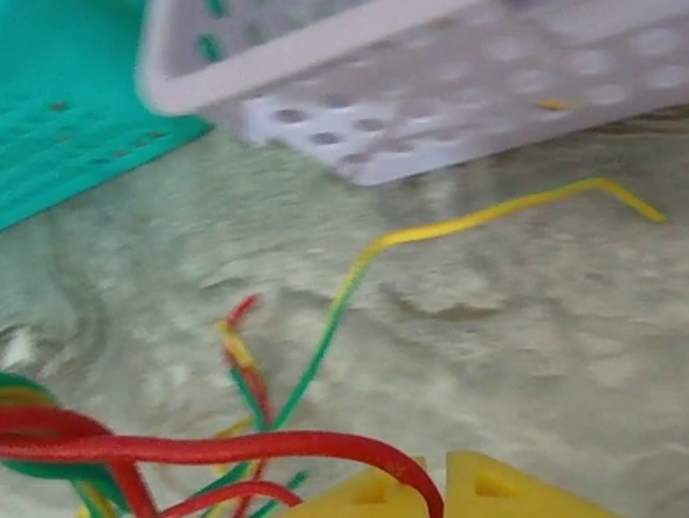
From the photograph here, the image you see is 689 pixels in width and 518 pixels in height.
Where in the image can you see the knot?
(97,490)

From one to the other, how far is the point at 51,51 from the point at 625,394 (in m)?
0.187

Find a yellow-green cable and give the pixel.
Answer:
(446,230)

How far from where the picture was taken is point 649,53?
0.143 meters

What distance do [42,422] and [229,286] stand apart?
0.164 meters

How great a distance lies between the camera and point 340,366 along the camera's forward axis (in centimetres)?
21.3

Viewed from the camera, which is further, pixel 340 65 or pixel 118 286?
pixel 118 286

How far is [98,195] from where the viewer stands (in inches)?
12.54

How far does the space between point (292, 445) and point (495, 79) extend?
0.105 m

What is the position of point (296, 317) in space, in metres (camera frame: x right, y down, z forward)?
(-0.015, 0.019, 0.229)

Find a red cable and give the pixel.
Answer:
(165, 443)

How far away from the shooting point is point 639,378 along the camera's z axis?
0.159 metres

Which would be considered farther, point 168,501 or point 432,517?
point 168,501

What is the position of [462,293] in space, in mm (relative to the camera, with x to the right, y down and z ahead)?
(34, 10, 195)

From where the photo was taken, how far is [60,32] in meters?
0.207

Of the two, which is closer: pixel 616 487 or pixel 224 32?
pixel 616 487

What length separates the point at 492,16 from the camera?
0.128 meters

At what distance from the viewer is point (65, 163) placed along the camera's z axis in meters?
0.284

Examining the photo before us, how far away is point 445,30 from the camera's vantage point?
13.5cm

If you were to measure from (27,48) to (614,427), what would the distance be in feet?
0.618
